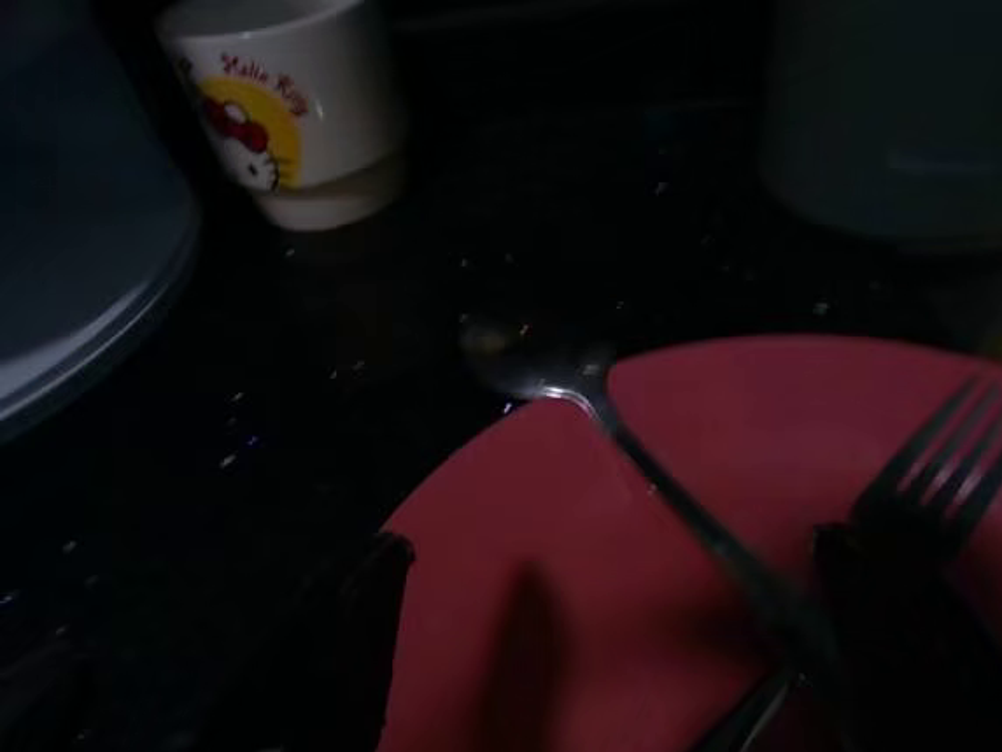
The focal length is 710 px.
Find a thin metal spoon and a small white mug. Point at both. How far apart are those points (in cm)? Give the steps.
Thin metal spoon: at (580, 398), depth ≈ 19.2 cm
Small white mug: at (289, 104), depth ≈ 25.6 cm
Offset in the image plane ≈ 15.0 cm
Depth offset = 25.6 - 19.2 = 6.4 cm
Straight-line distance = sqrt(offset in the image plane^2 + depth offset^2) = sqrt(15.0^2 + 6.4^2) = 16.3 cm
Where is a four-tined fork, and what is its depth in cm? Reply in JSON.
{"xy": [899, 514], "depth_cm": 16.5}
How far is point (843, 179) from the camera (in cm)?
26.2
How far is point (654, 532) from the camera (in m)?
0.169
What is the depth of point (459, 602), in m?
0.153
